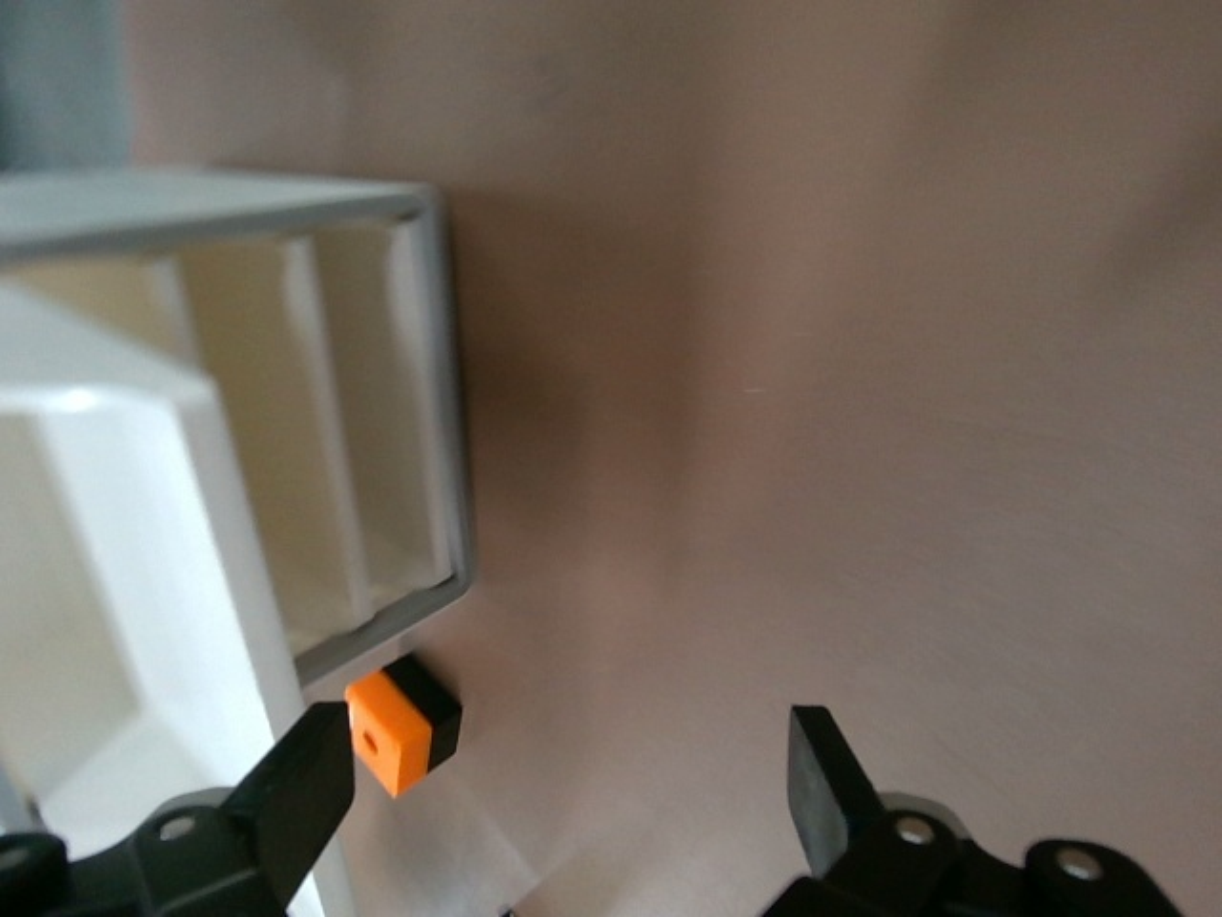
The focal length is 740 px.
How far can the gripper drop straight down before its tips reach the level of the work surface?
19.8 cm
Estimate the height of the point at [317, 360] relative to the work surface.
9.2 cm
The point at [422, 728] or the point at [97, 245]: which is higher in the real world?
The point at [97, 245]
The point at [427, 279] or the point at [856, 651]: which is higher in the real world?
The point at [427, 279]
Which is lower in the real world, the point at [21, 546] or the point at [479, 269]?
The point at [479, 269]
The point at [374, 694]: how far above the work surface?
4.8 cm
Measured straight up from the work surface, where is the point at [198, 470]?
20.0 cm
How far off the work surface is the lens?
28.7 cm
